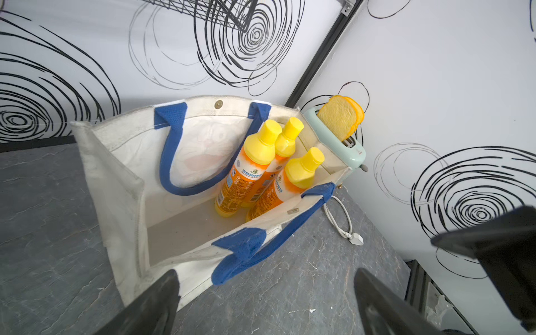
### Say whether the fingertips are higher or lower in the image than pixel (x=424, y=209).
Lower

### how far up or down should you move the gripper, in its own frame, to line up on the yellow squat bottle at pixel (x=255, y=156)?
Down: 25 mm

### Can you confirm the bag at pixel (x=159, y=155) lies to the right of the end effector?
No

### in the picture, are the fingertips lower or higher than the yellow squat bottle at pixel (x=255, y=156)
Lower

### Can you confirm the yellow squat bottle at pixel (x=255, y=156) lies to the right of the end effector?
No

